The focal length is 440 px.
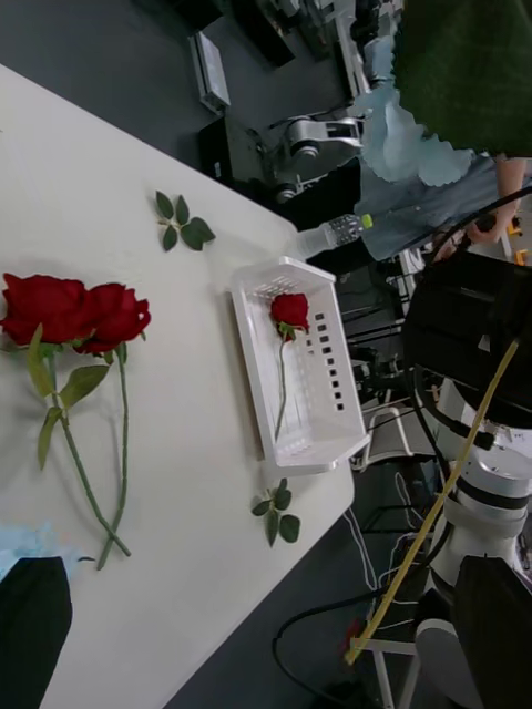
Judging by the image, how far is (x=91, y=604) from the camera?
0.426 metres

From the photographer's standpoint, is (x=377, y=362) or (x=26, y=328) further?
(x=377, y=362)

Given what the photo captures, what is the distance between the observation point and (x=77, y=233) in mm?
514

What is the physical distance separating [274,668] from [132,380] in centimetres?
182.7

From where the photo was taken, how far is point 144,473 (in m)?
0.523

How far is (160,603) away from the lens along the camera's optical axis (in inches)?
19.64

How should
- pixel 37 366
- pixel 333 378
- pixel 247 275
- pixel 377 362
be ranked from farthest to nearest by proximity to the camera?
pixel 377 362 → pixel 333 378 → pixel 247 275 → pixel 37 366

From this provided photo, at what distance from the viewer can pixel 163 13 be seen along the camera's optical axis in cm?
225.7

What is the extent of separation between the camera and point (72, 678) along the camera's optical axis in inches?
15.55

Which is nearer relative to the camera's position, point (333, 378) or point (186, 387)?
point (186, 387)

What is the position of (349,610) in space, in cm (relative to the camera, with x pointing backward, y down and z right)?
(-252.2, 150.3, 50.3)

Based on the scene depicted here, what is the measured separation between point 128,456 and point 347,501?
2.273ft

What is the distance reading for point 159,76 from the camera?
6.855 feet

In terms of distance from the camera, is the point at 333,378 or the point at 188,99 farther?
the point at 188,99

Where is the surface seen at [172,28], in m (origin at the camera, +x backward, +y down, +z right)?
(-2.304, -1.754, -0.489)

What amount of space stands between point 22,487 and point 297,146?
2.000 m

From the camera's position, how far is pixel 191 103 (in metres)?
2.297

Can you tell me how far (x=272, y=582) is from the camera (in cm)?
70.1

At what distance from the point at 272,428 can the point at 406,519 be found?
3126 mm

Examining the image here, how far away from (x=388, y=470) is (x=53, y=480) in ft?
11.475

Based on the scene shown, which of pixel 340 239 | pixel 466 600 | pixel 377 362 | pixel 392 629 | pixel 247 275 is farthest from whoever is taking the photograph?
pixel 392 629

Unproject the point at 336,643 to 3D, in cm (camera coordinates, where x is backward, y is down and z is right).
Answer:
(-230.7, 154.9, 39.0)

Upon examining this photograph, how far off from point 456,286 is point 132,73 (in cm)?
219.5
